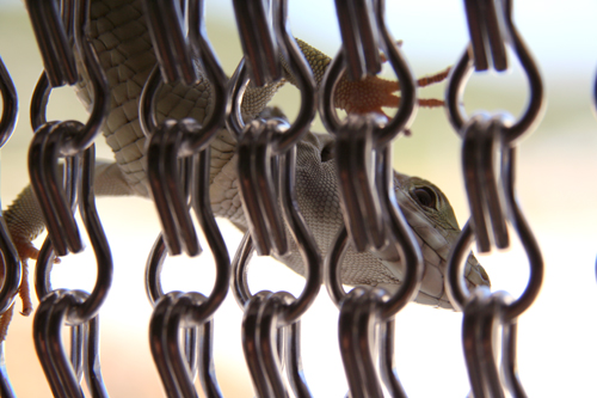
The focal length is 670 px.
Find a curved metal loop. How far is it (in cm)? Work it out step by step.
Position in the image: (97, 246)
Edge pixels: (75, 323), (92, 146)
Size in the image = sqrt((92 - 75)^2 + (323 - 146)^2) = 178 px
True size ≈ 2.0 cm
Depth = focal length * true size / size in the image = 670 * 2.0 / 178 = 7.5 cm
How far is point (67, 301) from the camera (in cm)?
7.5
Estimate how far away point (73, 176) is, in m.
0.077
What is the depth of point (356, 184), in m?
0.065
